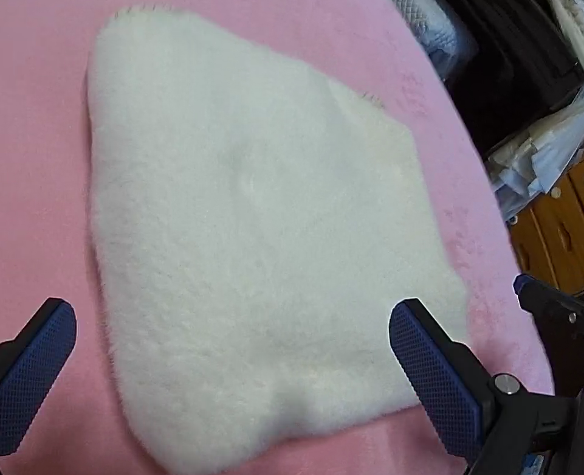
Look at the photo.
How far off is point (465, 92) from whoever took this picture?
123.4cm.

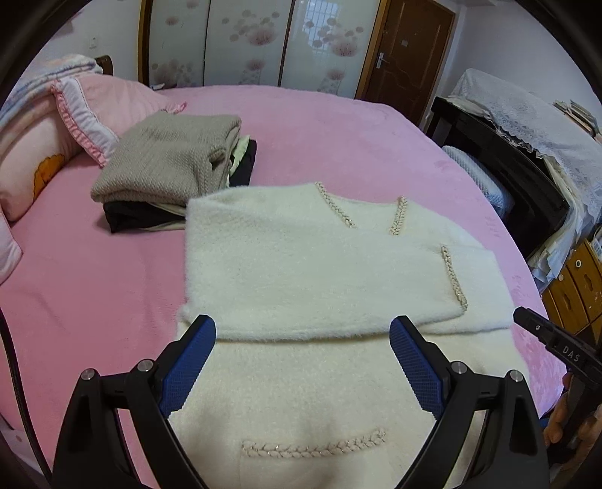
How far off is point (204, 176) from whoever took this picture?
29.6cm.

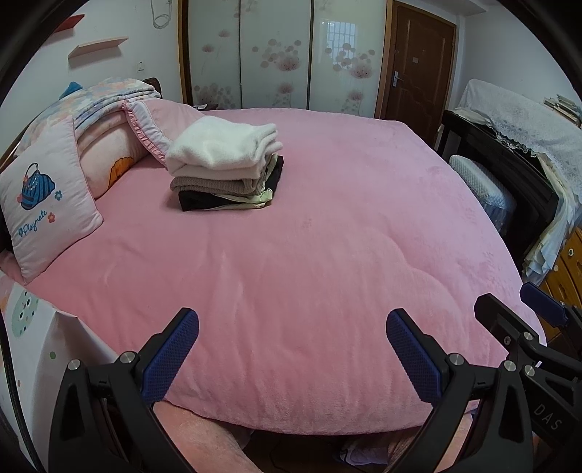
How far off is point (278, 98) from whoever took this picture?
187.8cm.

